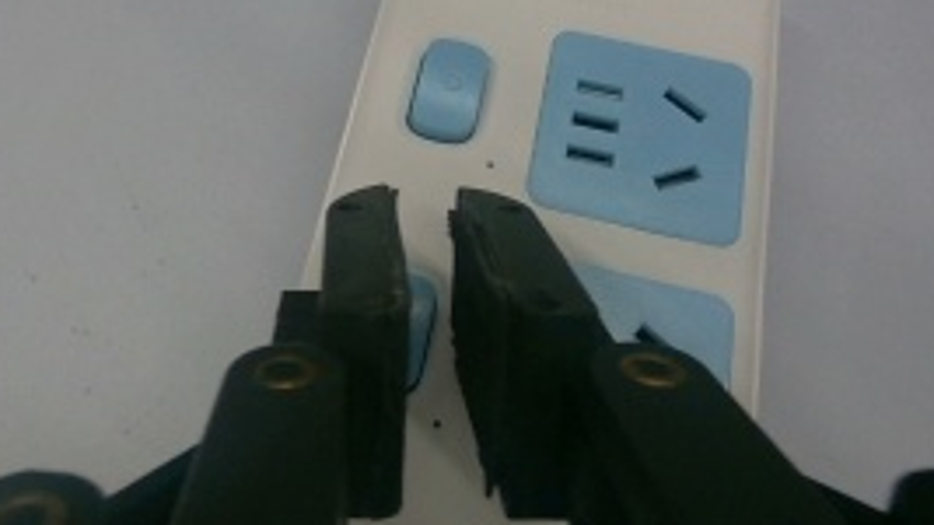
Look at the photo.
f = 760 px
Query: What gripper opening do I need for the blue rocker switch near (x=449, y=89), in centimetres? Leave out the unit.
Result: 1
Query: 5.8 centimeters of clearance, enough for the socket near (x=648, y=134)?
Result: Yes.
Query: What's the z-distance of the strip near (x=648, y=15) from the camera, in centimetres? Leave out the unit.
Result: 13
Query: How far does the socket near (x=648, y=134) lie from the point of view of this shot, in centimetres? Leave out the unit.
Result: 12
